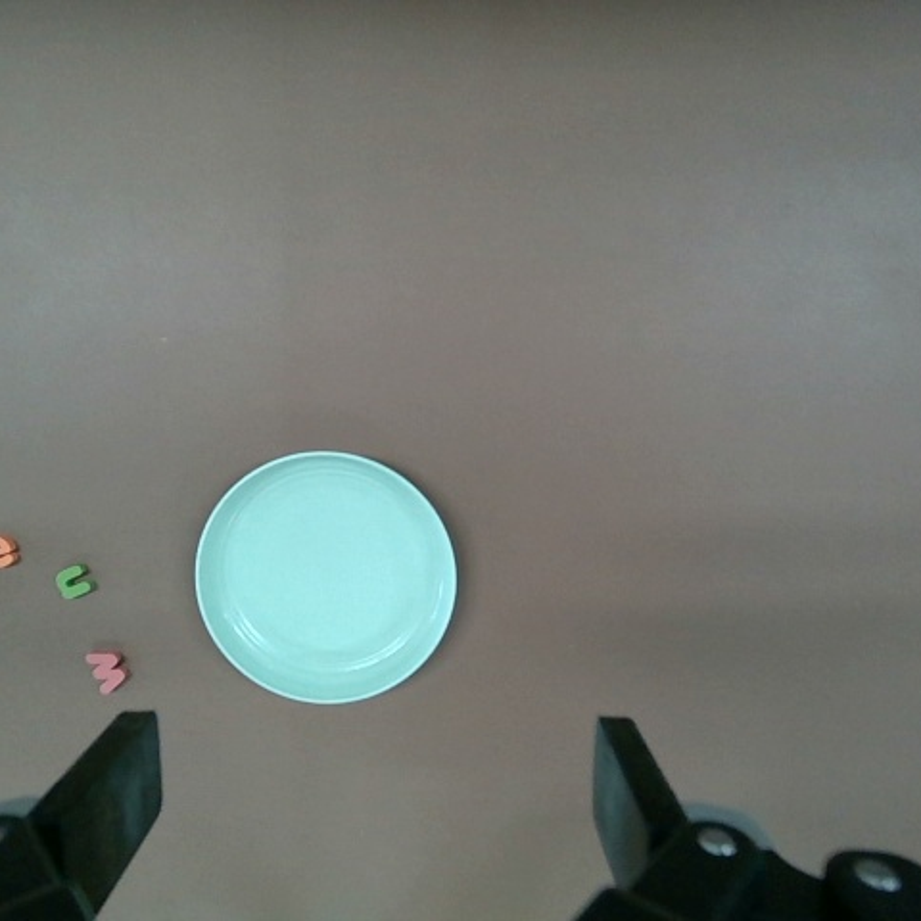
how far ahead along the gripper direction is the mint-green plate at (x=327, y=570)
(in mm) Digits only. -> 416
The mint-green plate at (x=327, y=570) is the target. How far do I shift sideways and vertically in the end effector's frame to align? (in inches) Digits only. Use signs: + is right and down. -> -2.7, 2.9
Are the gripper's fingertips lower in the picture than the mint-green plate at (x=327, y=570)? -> yes
